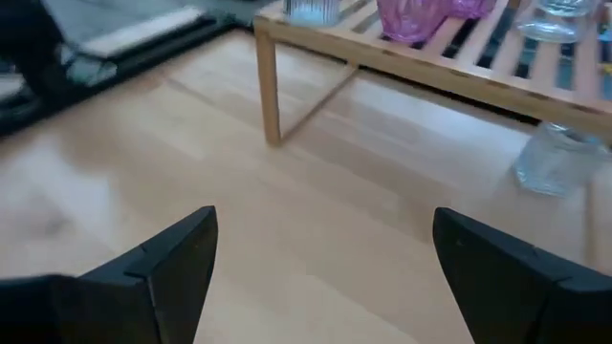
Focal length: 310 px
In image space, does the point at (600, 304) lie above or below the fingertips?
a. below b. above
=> a
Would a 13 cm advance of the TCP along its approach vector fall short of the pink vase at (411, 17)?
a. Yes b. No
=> a
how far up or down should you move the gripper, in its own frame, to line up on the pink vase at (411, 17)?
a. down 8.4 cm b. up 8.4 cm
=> b
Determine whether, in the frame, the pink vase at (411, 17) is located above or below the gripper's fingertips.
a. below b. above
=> b
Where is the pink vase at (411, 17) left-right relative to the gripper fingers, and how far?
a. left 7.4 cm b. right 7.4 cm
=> b
